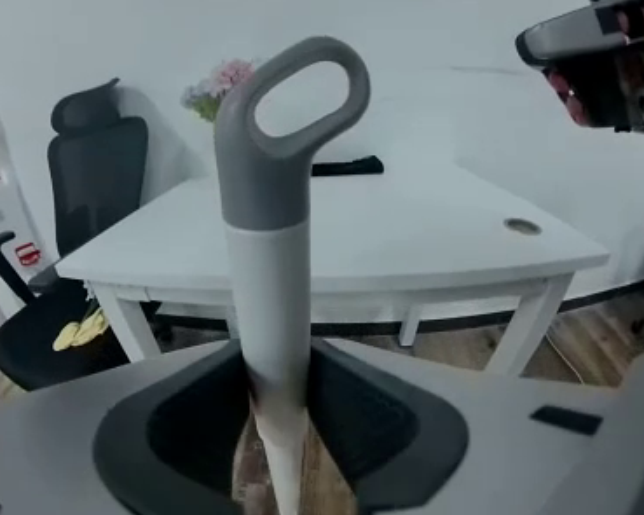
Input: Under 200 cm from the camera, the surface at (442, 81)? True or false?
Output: true
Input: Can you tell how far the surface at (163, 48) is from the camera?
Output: 59.9 cm
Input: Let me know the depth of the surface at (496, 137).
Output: 80.0 cm
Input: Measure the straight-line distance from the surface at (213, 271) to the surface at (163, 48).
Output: 84.1 cm
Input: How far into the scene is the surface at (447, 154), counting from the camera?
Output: 83.4 cm
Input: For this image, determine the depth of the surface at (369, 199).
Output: 57.5 cm
